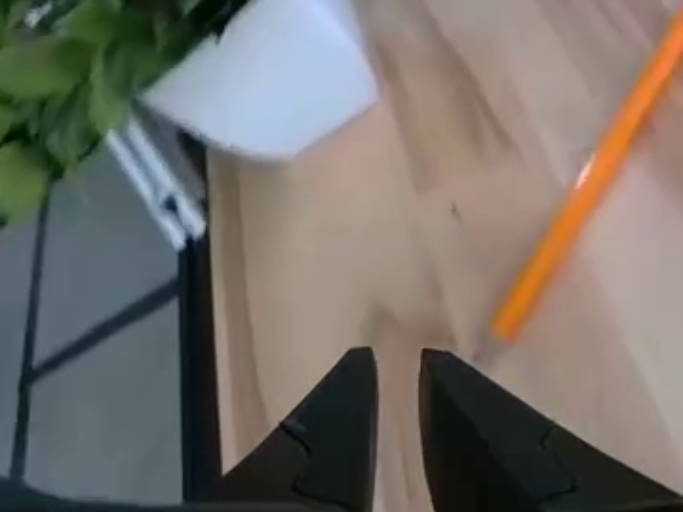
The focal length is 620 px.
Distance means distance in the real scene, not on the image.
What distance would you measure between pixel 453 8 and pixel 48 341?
5.667 feet

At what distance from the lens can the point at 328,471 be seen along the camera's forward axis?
0.207 feet

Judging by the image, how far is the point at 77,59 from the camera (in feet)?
0.546

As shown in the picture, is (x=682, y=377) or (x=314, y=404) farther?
(x=682, y=377)

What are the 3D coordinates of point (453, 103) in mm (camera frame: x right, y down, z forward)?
(39, -53, 218)

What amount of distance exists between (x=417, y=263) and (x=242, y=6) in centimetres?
9.6

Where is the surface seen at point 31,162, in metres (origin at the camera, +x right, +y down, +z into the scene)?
(-0.090, -0.027, 0.181)

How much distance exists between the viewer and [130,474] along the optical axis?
4.230 feet

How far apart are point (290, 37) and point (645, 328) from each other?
139 mm

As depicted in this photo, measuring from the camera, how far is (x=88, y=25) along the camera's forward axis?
0.521 ft

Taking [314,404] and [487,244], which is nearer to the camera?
[314,404]

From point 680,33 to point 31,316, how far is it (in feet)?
6.369

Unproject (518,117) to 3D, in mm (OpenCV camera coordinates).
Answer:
(57, -44, 199)

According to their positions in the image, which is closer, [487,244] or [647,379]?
[647,379]

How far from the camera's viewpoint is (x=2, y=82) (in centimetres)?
16.4

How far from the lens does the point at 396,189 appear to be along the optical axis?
22.0 cm

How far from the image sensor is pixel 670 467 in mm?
137

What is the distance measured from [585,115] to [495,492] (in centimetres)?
14.5

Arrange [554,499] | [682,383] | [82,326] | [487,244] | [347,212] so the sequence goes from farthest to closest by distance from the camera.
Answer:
1. [82,326]
2. [347,212]
3. [487,244]
4. [682,383]
5. [554,499]

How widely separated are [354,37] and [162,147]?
107 mm

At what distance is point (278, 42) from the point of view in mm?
205

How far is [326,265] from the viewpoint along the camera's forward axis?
226mm

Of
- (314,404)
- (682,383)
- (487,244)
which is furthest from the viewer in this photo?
(487,244)
